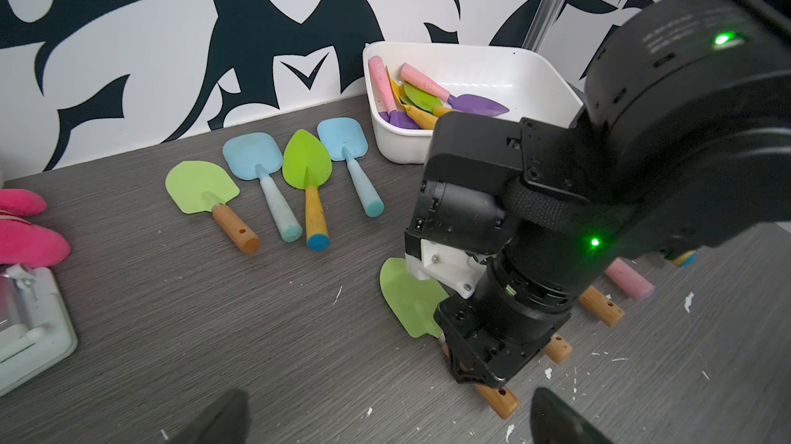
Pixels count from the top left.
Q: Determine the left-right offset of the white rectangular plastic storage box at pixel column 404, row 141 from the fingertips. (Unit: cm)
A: Right by 3.1 cm
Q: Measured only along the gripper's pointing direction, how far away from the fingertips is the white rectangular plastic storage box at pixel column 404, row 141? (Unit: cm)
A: 35.9 cm
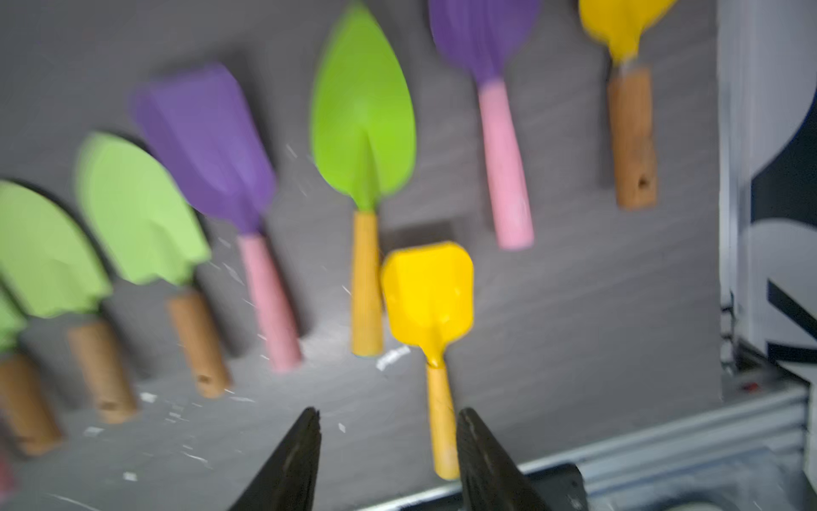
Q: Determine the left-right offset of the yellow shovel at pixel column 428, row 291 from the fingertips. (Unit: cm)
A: Right by 2.3 cm
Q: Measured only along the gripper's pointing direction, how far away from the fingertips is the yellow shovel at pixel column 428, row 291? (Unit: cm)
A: 11.0 cm
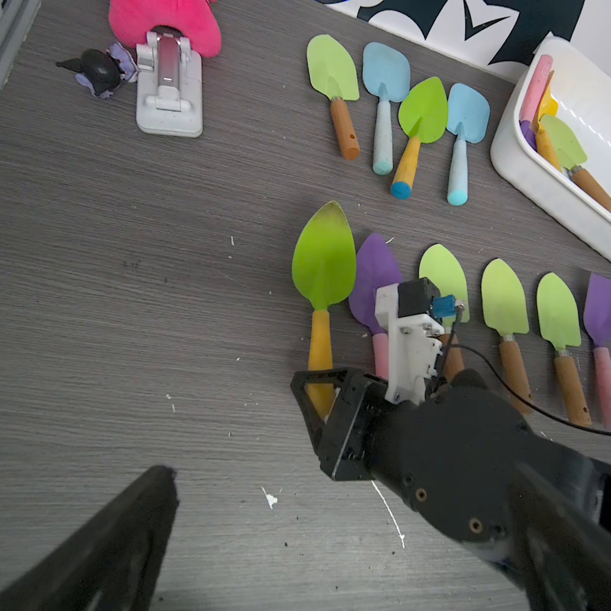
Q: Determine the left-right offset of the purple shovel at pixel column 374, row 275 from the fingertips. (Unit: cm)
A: Right by 4.9 cm
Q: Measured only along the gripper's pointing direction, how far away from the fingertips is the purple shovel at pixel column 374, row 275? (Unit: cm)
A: 30.1 cm
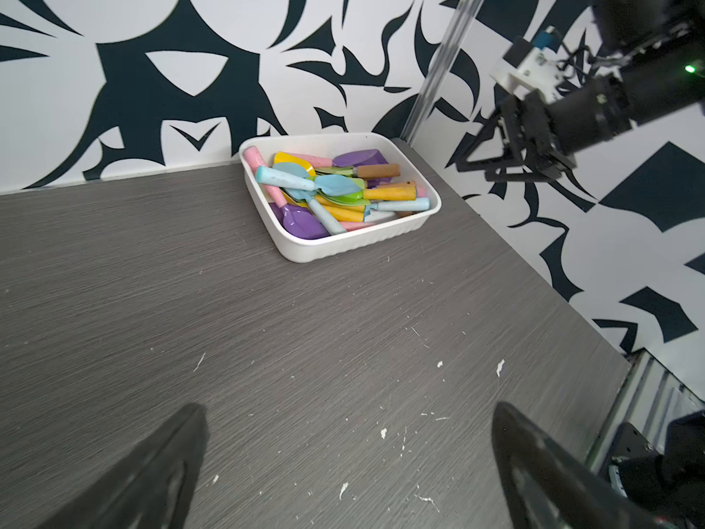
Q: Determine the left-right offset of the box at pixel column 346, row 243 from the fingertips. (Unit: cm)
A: Right by 0.8 cm
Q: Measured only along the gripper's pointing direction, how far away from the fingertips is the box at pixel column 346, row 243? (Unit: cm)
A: 38.2 cm
